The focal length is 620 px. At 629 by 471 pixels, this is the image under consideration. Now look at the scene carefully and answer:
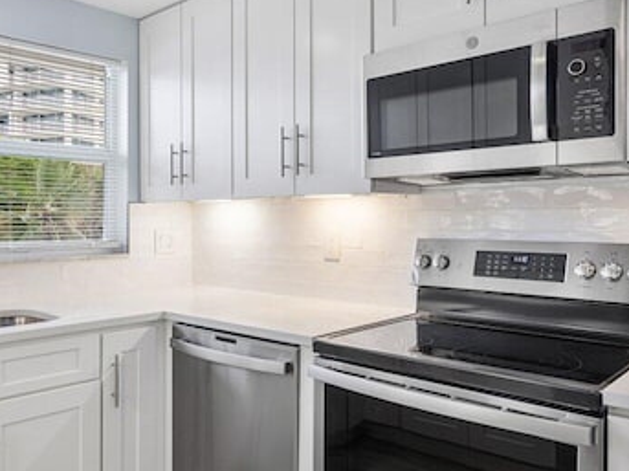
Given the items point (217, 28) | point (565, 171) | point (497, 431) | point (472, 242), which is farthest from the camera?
point (217, 28)

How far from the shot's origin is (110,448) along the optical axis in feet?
7.29

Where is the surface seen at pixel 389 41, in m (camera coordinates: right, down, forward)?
(0.24, -0.63, 2.04)

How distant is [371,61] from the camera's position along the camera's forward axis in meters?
2.02

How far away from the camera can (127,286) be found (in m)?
2.96

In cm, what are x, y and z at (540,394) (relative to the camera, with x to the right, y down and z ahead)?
(49, 35, 142)

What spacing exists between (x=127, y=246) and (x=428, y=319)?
154cm

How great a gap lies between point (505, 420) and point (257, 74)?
1586 millimetres

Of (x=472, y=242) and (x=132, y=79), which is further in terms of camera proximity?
(x=132, y=79)

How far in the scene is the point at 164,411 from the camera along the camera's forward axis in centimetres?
239

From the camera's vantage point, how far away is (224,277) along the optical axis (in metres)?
3.07

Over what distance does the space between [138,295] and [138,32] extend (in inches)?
50.9

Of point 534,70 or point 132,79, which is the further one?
point 132,79

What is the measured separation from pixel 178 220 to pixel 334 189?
4.21ft

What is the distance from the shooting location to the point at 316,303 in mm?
2599

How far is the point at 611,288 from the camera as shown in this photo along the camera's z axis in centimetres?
188

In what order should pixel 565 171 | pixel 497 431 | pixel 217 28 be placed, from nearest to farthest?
pixel 497 431 → pixel 565 171 → pixel 217 28

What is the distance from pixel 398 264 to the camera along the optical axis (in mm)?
2410

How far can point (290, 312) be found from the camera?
235 cm

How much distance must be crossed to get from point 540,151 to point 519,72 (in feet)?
0.73

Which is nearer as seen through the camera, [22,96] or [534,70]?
[534,70]

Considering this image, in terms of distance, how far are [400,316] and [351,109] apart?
761 millimetres

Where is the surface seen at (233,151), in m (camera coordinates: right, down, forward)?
(-0.34, -0.35, 2.55)
